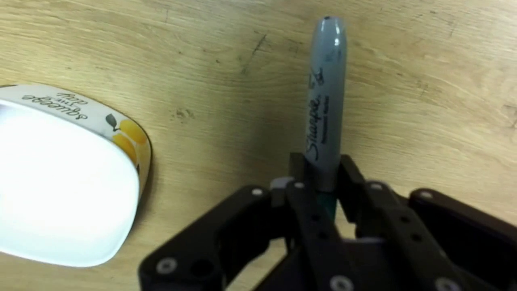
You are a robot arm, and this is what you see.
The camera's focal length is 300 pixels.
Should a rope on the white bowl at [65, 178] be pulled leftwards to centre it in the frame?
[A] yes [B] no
[B]
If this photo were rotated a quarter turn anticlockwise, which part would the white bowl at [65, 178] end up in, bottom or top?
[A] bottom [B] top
[A]
